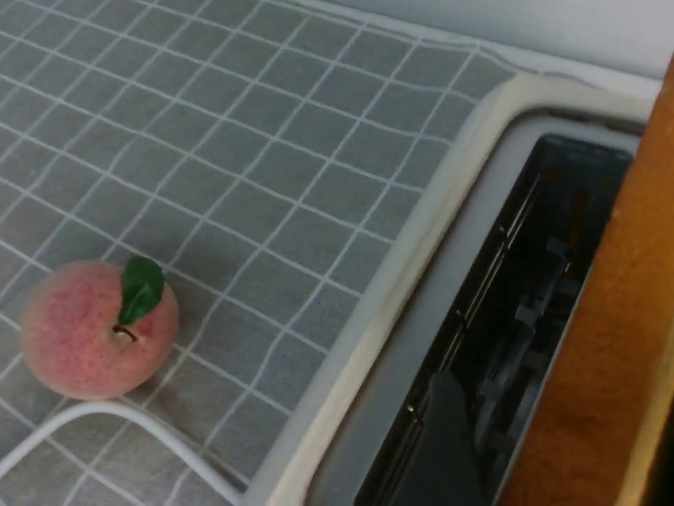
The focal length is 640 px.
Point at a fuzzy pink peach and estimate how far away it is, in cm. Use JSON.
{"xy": [85, 359], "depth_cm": 32.5}
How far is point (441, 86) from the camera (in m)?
0.435
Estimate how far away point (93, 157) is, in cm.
47.7
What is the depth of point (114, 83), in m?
0.515
